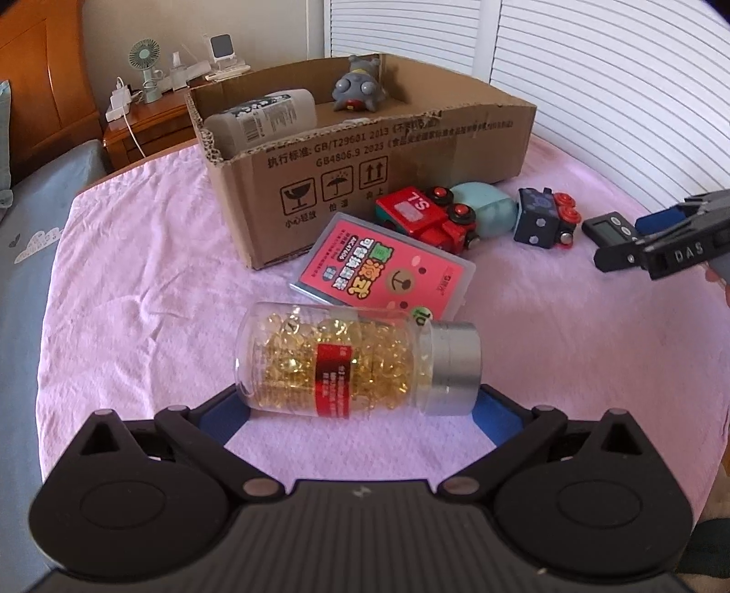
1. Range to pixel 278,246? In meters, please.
~0.195 m
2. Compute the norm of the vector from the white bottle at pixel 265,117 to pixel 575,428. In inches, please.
~11.1 in
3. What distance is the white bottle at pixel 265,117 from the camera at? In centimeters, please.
~23.7 cm
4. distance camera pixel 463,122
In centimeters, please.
~19.7 cm
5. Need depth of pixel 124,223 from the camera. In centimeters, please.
~24.0 cm
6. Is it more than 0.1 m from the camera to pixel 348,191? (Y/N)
Y
